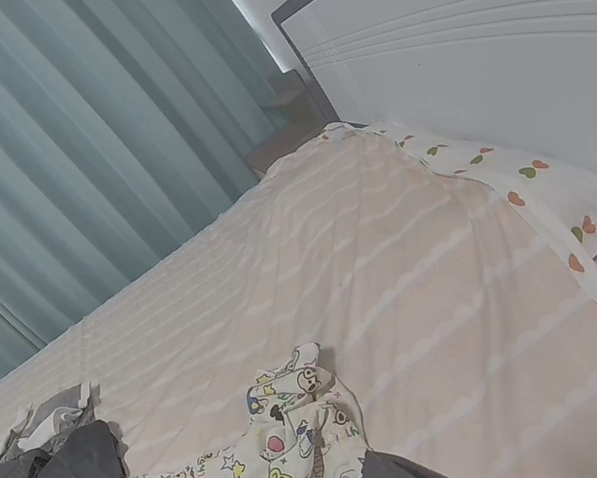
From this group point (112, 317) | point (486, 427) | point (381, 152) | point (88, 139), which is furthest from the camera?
point (88, 139)

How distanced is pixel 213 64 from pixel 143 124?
0.39m

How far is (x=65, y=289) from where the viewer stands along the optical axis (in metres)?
1.45

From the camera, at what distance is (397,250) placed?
0.50m

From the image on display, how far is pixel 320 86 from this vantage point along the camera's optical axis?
1241 millimetres

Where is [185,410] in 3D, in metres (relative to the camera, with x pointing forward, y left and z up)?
(0.575, 0.187, -0.304)

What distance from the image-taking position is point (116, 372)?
0.80m

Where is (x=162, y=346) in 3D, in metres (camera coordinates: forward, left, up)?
(0.796, 0.316, -0.257)

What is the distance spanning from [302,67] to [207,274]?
829mm

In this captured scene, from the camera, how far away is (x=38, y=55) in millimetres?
1120

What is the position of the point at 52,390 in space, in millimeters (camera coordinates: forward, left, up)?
(901, 758, -480)

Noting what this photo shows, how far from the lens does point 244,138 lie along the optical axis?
1.60 metres

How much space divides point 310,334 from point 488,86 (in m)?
0.49

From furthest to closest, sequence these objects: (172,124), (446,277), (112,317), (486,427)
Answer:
(172,124) → (112,317) → (446,277) → (486,427)

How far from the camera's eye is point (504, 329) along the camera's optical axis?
37.0 cm

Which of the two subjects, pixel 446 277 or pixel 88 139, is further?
pixel 88 139

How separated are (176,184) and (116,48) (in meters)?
0.62

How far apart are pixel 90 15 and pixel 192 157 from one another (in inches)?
28.61

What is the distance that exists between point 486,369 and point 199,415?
43.1 centimetres

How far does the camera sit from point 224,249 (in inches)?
40.68

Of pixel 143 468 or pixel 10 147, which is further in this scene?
pixel 10 147

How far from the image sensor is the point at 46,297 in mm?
1427

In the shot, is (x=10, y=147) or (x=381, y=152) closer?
(x=381, y=152)
